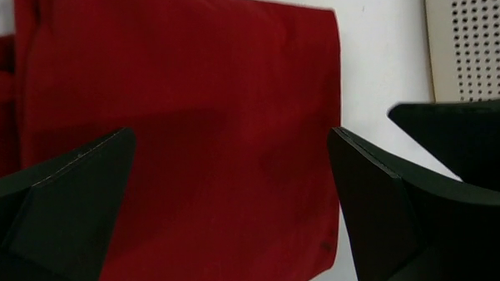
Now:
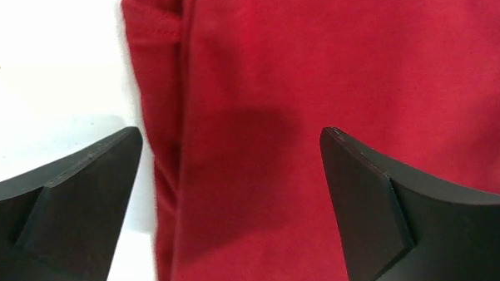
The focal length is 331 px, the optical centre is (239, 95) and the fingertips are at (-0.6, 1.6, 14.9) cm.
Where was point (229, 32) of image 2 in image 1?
[68, 85]
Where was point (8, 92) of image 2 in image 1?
out of view
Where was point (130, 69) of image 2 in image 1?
out of view
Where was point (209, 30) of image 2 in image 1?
[45, 85]
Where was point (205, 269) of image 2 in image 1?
out of view
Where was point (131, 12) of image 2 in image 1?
out of view
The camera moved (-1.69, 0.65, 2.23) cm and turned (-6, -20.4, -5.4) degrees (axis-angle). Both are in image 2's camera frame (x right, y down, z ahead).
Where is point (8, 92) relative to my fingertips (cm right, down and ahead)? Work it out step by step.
Same point in image 1: out of view, so can't triangulate
Depth by eye ~ 14.5 cm
Right of the camera = (x - centre x) * depth / focal length = (8 - 239) * 14.5 / 331 = -10.1 cm
Down from the camera = (y - centre y) * depth / focal length = (92 - 95) * 14.5 / 331 = -0.1 cm
From the fingertips = (right, down, depth) - fingertips = (-10.1, -0.1, 14.5) - (-0.6, 1.6, 14.9) = (-9.5, -1.7, -0.4) cm
Is that point where the fingertips would close? no
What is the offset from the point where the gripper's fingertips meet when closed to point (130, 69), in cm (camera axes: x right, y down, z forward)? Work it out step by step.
Same point in image 1: out of view, so can't triangulate
Depth by eye ~ 15.9 cm
Right of the camera = (x - centre x) * depth / focal length = (130 - 239) * 15.9 / 331 = -5.2 cm
Down from the camera = (y - centre y) * depth / focal length = (69 - 95) * 15.9 / 331 = -1.2 cm
From the fingertips = (right, down, depth) - fingertips = (-5.2, -1.2, 15.9) - (-0.6, 1.6, 14.9) = (-4.6, -2.8, 1.0) cm
Is that point where the fingertips would close? no
